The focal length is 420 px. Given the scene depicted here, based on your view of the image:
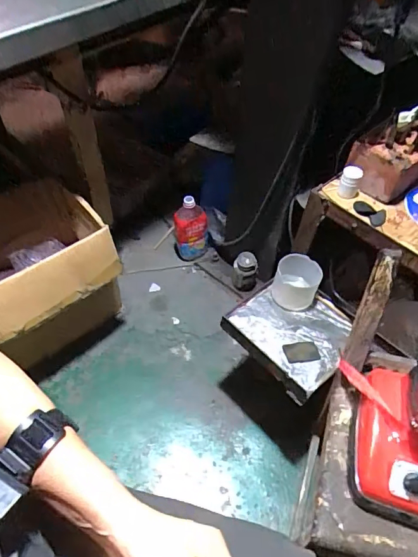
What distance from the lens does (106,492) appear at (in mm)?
364

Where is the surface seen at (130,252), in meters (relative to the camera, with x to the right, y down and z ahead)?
(-0.240, -0.079, 1.287)

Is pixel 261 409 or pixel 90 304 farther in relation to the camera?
pixel 90 304

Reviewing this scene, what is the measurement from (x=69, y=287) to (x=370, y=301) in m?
0.57

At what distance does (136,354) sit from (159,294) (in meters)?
0.18

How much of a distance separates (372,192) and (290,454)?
1.930ft

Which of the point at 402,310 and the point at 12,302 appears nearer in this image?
the point at 12,302

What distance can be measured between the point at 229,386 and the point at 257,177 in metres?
0.53

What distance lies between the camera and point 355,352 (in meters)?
0.70

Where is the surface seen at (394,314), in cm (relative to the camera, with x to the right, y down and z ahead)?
(41.2, 8.1, 93.0)

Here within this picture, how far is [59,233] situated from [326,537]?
795mm

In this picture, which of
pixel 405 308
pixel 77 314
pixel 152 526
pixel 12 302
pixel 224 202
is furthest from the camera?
pixel 224 202

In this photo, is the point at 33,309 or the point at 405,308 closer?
the point at 33,309

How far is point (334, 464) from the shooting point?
656 millimetres

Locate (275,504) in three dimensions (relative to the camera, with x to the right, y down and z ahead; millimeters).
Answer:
(137, 468, 868)

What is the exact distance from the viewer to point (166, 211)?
1314mm

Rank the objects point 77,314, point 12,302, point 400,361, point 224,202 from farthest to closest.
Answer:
point 224,202 → point 77,314 → point 12,302 → point 400,361

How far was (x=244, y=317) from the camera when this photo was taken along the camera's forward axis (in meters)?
0.84

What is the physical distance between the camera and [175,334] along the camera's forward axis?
43.04 inches

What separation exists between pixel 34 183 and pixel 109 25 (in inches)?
15.59

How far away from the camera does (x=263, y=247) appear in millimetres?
1057

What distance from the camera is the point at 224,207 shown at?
3.906 ft

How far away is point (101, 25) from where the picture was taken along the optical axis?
29.33 inches
